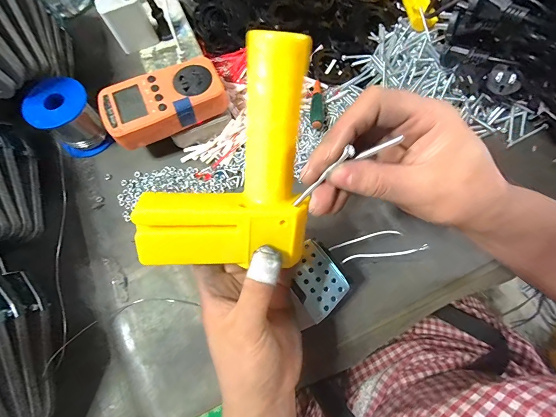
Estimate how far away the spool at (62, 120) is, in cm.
34.3
